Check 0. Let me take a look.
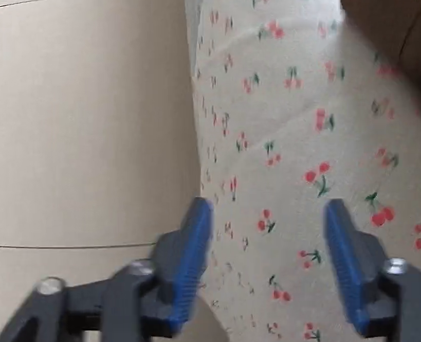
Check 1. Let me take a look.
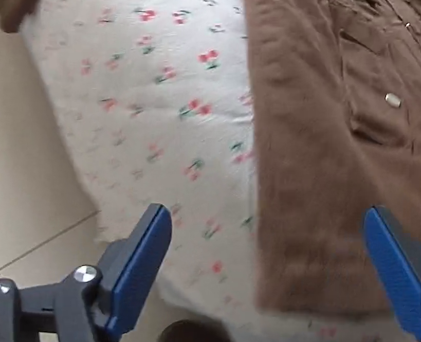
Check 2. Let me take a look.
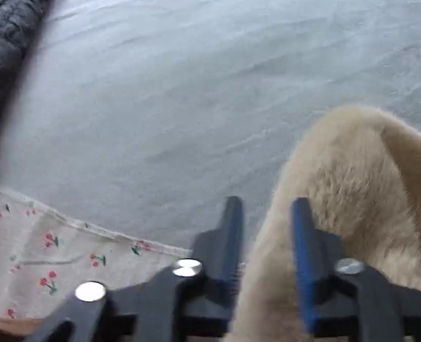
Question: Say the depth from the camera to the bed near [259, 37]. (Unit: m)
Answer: 0.343

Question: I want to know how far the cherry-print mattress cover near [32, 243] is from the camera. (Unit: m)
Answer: 0.193

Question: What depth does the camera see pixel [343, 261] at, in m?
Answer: 0.081

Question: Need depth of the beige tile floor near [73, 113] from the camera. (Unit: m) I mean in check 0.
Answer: 0.609

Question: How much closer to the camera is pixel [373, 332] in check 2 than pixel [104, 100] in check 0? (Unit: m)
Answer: 0.567

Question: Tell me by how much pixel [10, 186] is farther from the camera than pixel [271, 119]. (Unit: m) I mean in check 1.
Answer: 0.399

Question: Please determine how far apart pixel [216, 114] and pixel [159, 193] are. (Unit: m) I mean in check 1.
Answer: 0.068

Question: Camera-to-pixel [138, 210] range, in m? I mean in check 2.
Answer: 0.210

